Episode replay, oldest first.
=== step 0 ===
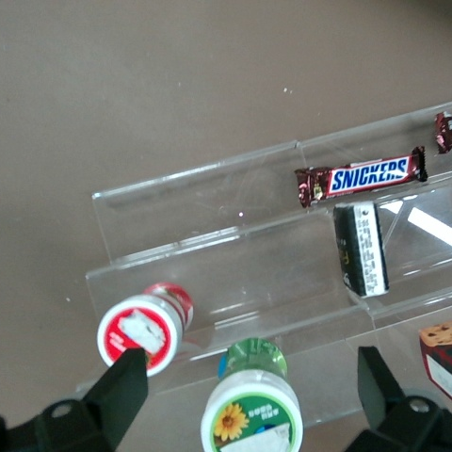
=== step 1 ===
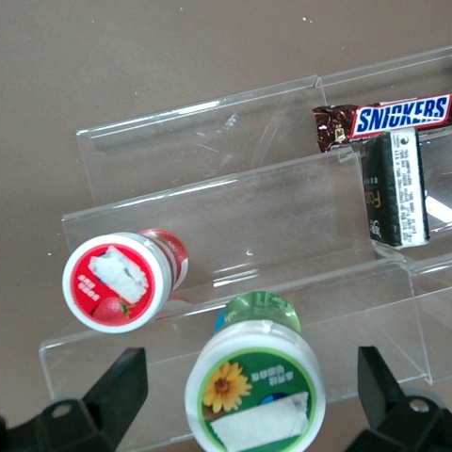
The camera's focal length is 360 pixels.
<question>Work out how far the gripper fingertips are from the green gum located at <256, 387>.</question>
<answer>My estimate: 2.0 centimetres.</answer>
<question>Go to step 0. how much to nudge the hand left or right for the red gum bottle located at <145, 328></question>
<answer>8.1 centimetres to the left to line up with the red gum bottle located at <145, 328>.</answer>
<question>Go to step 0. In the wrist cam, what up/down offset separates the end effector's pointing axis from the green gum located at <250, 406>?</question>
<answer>Looks like 4.6 centimetres down.</answer>
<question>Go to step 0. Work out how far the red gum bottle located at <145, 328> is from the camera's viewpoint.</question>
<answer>Close to 24.9 centimetres.</answer>
